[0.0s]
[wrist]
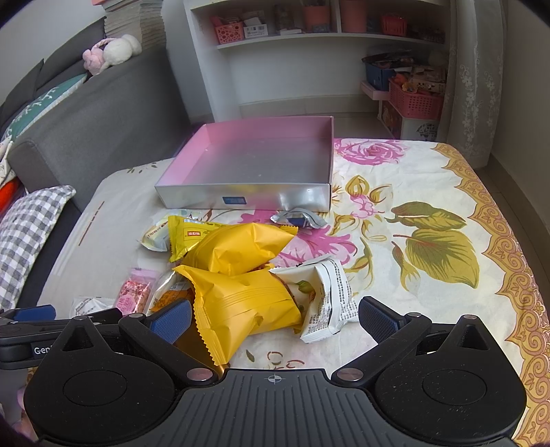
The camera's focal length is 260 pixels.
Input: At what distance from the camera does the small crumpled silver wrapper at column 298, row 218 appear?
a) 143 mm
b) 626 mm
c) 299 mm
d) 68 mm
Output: c)
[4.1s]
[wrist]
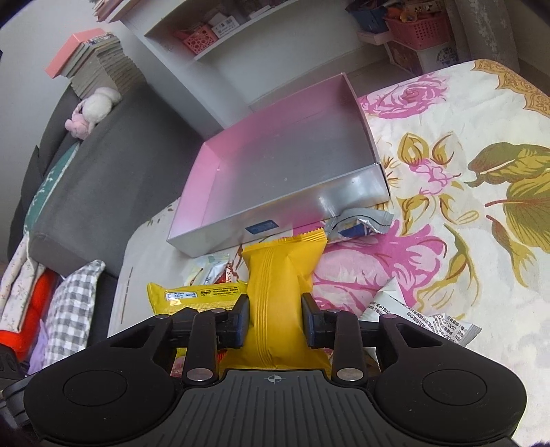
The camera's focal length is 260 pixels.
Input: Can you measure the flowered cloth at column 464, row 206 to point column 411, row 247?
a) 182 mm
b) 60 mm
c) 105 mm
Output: b)
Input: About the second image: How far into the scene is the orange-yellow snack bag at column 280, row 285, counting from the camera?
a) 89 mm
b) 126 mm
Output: b)
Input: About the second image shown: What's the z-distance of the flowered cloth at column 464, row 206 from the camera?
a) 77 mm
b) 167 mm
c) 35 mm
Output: b)
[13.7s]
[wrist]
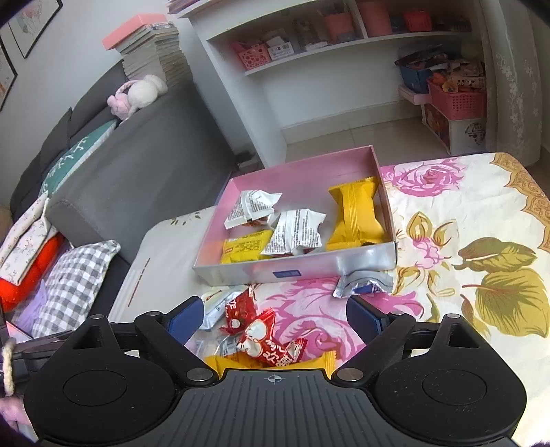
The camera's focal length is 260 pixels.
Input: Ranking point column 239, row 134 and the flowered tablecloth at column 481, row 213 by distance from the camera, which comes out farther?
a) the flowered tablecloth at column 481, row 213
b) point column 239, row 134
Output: b)
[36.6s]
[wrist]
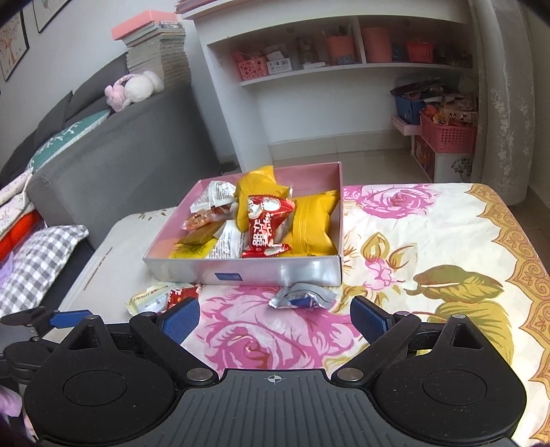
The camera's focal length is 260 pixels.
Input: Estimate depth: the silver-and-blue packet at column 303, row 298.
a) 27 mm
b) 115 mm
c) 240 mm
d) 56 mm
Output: c)
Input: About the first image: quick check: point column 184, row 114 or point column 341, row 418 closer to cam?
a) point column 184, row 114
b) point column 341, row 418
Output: b)
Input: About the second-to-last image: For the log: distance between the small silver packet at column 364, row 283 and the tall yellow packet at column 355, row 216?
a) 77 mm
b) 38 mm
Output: a)
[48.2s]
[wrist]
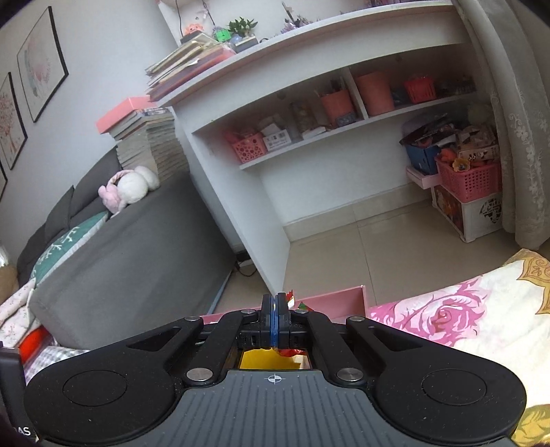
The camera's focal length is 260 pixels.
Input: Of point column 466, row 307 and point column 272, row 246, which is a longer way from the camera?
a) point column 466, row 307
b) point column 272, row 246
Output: b)
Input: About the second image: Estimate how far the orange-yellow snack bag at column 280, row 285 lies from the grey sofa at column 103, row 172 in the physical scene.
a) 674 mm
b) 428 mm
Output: a)
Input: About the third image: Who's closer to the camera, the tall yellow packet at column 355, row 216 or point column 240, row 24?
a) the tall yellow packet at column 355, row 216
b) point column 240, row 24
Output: a)
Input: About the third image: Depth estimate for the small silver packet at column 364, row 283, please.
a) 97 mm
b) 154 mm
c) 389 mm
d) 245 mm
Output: d)
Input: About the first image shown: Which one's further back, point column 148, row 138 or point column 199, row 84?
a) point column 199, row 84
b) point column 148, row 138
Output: a)
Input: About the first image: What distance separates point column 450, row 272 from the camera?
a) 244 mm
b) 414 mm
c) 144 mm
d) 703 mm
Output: a)
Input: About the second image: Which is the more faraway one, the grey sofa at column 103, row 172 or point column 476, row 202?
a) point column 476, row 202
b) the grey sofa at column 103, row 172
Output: b)
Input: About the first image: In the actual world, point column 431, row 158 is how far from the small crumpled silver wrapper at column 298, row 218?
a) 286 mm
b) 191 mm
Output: a)
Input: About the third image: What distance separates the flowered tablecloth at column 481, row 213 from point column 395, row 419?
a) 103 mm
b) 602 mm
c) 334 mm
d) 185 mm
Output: c)
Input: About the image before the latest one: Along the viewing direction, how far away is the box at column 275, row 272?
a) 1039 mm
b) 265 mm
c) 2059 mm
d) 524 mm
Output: b)
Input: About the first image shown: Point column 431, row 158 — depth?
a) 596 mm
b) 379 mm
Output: b)
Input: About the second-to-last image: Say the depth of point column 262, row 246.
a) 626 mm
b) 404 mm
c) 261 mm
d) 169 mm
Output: c)
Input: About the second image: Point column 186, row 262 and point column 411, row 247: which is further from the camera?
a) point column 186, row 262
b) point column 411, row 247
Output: a)
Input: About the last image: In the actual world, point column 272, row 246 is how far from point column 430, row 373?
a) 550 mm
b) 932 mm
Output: b)
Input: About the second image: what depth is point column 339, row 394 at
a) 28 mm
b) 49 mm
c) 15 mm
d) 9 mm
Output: b)
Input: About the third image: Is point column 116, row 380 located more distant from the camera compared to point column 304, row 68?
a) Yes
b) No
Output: b)
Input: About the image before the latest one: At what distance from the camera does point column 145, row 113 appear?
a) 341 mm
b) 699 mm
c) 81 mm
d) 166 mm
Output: b)
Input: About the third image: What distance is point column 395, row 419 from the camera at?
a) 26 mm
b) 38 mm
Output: b)
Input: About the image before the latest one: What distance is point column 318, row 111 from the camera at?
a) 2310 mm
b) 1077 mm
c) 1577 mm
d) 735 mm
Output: b)
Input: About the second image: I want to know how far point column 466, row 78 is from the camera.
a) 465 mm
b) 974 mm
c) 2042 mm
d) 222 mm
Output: d)
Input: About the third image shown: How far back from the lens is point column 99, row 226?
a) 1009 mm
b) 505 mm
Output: b)
